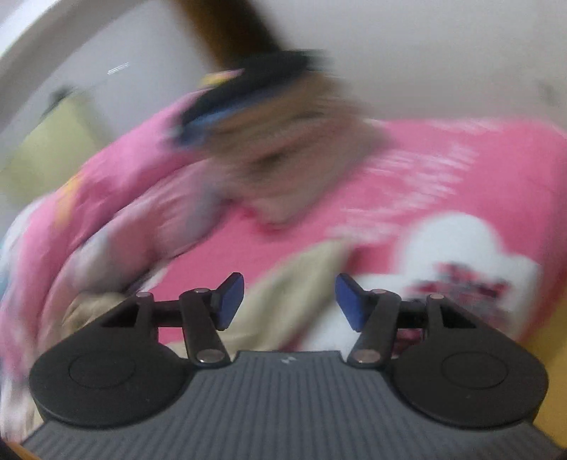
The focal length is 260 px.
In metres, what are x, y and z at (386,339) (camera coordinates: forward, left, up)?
(0.064, -0.026, -0.030)

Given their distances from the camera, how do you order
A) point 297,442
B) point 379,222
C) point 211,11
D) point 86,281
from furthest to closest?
1. point 211,11
2. point 86,281
3. point 379,222
4. point 297,442

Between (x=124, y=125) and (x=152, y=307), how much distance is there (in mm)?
2649

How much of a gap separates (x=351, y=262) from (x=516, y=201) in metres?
0.192

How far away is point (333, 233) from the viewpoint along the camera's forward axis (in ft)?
1.063

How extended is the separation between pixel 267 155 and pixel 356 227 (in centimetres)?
15.1

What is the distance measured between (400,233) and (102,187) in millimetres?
572

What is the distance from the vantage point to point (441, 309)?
0.257ft

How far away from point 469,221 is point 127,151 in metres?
0.655

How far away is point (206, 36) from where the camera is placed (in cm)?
171.7

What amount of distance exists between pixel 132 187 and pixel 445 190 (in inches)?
21.84

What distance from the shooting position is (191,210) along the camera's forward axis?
0.475 metres

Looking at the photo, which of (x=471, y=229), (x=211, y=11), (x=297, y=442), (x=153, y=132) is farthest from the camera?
(x=211, y=11)

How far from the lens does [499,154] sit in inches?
9.96

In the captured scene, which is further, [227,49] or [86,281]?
[227,49]

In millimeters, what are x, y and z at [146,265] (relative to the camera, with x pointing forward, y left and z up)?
(477, 289, -75)

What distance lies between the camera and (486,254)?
18.0cm

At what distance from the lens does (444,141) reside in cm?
34.3

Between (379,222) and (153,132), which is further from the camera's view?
(153,132)

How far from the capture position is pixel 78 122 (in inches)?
63.60

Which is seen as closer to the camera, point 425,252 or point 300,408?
point 300,408

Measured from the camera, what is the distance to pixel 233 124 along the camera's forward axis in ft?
1.019

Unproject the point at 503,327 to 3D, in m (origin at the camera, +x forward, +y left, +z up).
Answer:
(0.130, -0.149, -0.069)
